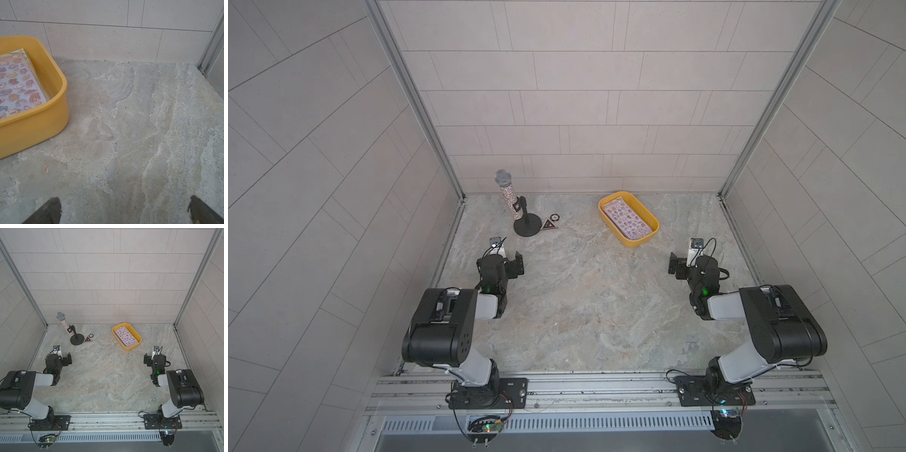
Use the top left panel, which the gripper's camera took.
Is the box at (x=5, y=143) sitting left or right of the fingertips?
left
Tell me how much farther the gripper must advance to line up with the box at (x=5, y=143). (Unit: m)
0.077
